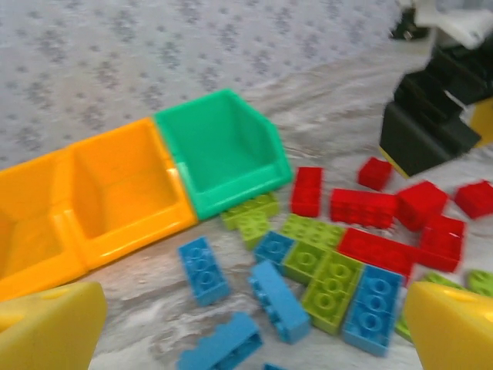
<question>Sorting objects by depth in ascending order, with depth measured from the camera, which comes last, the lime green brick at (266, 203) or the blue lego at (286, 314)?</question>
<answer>the lime green brick</answer>
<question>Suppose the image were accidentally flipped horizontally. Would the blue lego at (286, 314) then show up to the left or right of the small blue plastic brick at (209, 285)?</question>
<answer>left</answer>
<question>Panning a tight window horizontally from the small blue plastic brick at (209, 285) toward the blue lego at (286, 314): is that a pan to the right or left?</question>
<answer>right</answer>
